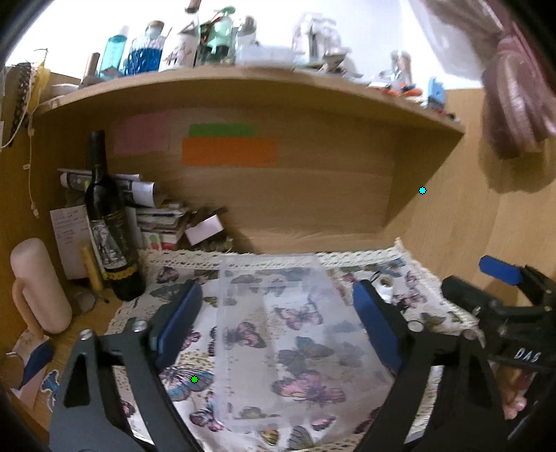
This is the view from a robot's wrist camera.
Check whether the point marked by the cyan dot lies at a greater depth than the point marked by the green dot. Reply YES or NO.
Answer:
YES
